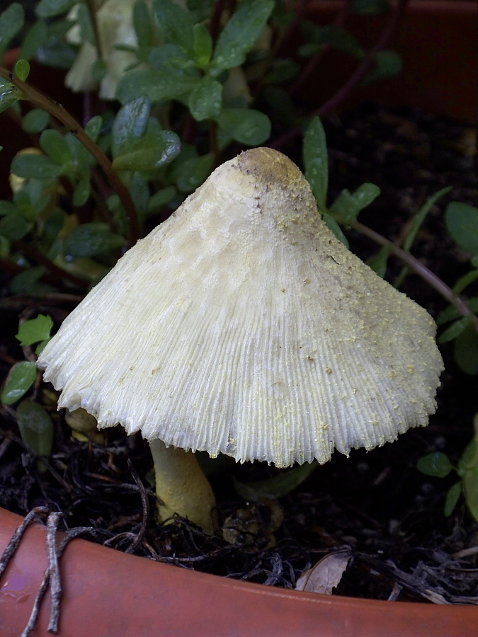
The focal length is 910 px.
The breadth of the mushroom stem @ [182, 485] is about 0.7 cm.
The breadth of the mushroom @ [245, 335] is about 4.5 cm.
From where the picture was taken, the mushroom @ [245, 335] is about 10.5 cm away.
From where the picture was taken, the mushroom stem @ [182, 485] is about 12.2 cm away.
